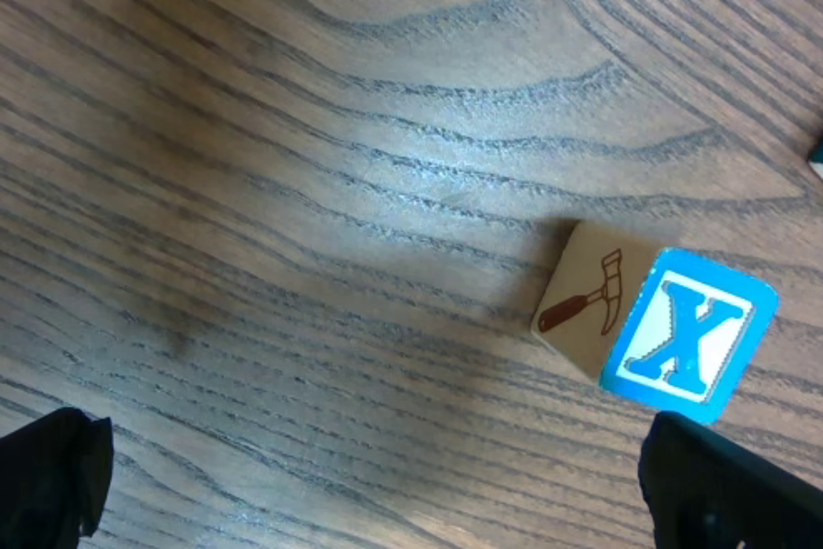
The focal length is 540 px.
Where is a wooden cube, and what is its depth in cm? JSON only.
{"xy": [651, 316], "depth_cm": 10.5}
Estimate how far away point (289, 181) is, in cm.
12.1
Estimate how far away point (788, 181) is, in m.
0.137
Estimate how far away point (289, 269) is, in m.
0.125
